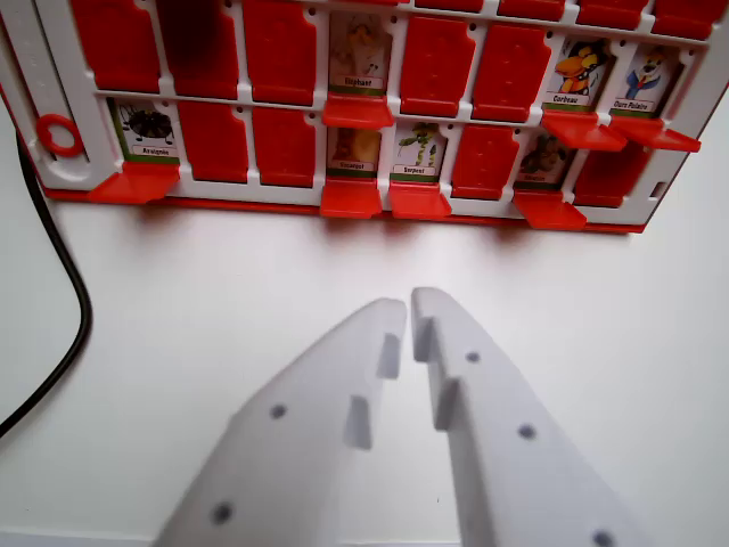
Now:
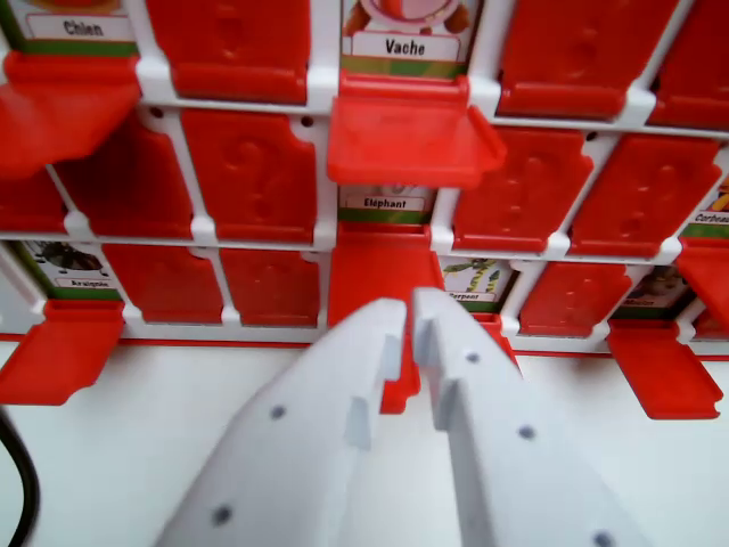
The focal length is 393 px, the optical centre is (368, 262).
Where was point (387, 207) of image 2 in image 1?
[360, 85]
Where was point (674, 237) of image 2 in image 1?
[537, 105]
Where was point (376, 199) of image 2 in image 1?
[352, 78]
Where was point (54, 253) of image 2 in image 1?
[137, 121]
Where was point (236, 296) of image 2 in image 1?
[258, 154]
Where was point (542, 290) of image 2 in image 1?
[462, 152]
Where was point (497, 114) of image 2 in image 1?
[415, 6]
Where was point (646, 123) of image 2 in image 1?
[497, 12]
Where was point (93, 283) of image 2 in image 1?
[158, 150]
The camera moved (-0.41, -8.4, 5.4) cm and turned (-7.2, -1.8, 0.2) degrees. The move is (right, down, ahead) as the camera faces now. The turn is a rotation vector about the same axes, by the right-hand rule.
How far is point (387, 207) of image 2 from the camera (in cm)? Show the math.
In image 1: (360, 85)
Lens distortion: small
Corrected for the turn = (360, 85) rotated by (7.2, 1.8, -0.2) degrees = (371, 22)
Disparity in y = 22 - 207 = -185 px
Pixels from centre = 22 - 262 = -240 px
Depth = (focal length * move down - pixels from centre * move ahead) / disparity = (393 * (-8.4) - (-240) * 5.4) / (-185) = (-3301.2 - (-1296)) / (-185) = -2005.2 / (-185) = 10.8 cm
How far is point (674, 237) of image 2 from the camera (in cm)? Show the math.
In image 1: (537, 105)
Lens distortion: small
Corrected for the turn = (537, 105) rotated by (7.2, 1.8, -0.2) degrees = (562, 41)
Disparity in y = 41 - 237 = -196 px
Pixels from centre = 41 - 262 = -221 px
Depth = (focal length * move down - pixels from centre * move ahead) / disparity = (393 * (-8.4) - (-221) * 5.4) / (-196) = (-3301.2 - (-1193.4)) / (-196) = -2107.8 / (-196) = 10.8 cm
